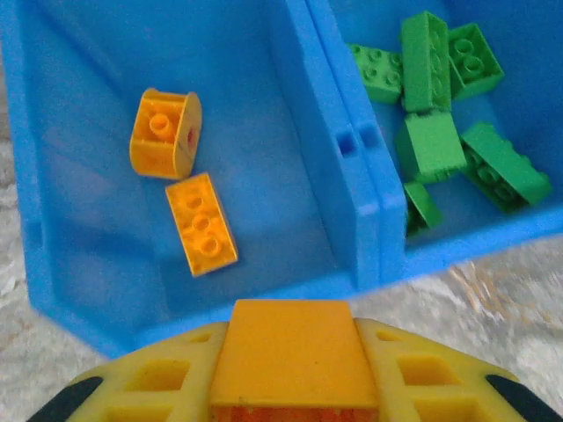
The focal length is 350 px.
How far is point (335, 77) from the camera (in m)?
0.158
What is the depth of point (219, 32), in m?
0.274
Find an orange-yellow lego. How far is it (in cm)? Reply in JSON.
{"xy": [167, 129], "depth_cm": 23.0}
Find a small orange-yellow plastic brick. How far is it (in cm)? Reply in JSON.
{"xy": [206, 236], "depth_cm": 23.0}
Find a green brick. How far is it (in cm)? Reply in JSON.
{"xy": [423, 31], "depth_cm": 23.1}
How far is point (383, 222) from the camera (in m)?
0.149
